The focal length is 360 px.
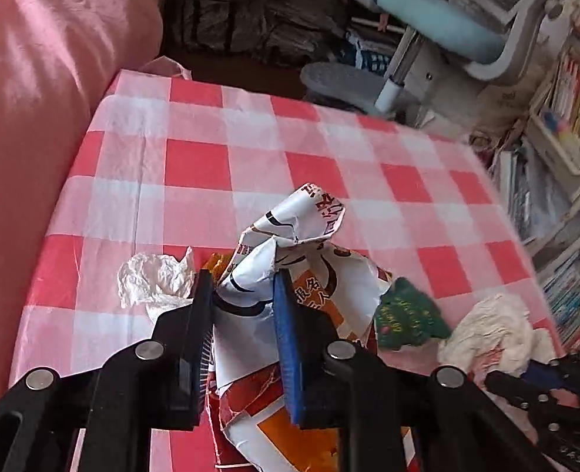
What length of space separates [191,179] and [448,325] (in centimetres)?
24.0

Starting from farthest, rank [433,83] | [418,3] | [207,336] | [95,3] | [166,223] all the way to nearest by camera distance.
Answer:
1. [433,83]
2. [418,3]
3. [95,3]
4. [166,223]
5. [207,336]

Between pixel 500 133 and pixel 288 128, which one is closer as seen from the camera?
pixel 288 128

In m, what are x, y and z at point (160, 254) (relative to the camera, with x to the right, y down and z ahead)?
(-0.087, 0.014, 0.235)

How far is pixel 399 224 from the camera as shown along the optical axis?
1.110 ft

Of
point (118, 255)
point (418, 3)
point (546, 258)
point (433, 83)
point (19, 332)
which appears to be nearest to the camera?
point (19, 332)

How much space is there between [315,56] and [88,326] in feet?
4.391

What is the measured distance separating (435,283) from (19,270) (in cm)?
32.9

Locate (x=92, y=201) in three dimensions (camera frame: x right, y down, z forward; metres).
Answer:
(-0.143, -0.022, 0.235)

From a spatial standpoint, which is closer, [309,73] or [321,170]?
[321,170]

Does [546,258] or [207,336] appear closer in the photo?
[207,336]

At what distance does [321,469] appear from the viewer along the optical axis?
0.116 m

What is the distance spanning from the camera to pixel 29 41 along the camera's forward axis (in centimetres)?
25.3

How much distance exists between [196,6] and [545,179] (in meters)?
1.244

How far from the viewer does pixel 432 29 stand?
0.580 meters

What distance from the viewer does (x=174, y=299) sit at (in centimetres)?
20.7

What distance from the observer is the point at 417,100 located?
3.392ft

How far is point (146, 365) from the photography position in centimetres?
7.3

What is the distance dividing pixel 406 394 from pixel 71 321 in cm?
19.1

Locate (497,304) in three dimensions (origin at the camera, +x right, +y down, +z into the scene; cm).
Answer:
(15.4, 5.4, 23.4)

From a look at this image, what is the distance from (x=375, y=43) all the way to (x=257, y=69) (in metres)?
0.485

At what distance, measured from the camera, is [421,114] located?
3.152ft

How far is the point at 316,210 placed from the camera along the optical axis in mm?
124
